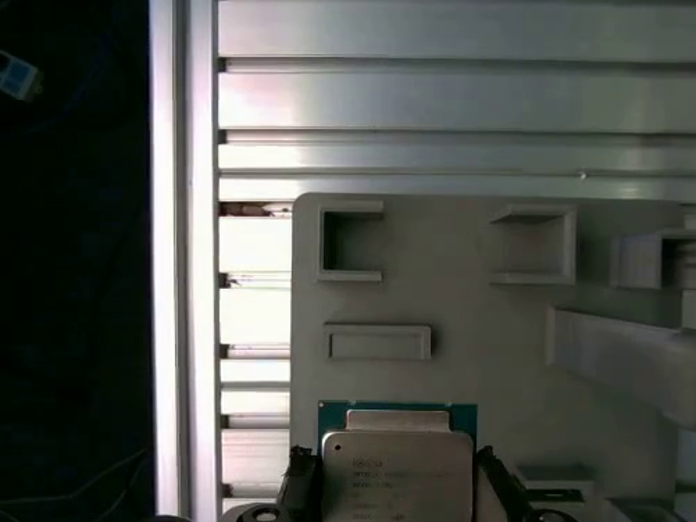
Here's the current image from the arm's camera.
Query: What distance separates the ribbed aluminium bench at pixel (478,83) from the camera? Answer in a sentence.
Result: The ribbed aluminium bench at pixel (478,83) lies at roughly 0.308 m from the camera.
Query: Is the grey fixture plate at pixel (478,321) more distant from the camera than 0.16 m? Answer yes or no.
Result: Yes
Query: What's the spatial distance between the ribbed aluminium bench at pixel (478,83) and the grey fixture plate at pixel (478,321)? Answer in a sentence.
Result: distance from the ribbed aluminium bench at pixel (478,83) to the grey fixture plate at pixel (478,321) is roughly 0.132 m
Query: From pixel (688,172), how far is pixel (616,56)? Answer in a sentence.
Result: The straight-line distance between pixel (688,172) and pixel (616,56) is 0.077 m.
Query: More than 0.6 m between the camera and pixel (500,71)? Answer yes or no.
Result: No
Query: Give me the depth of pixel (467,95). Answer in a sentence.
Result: The camera is separated from pixel (467,95) by 0.308 m.
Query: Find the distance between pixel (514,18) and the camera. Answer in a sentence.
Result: From where the picture was taken, pixel (514,18) is about 0.308 m away.
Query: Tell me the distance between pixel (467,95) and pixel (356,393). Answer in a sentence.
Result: In the real scene, pixel (467,95) and pixel (356,393) are separated by 0.176 m, point to point.
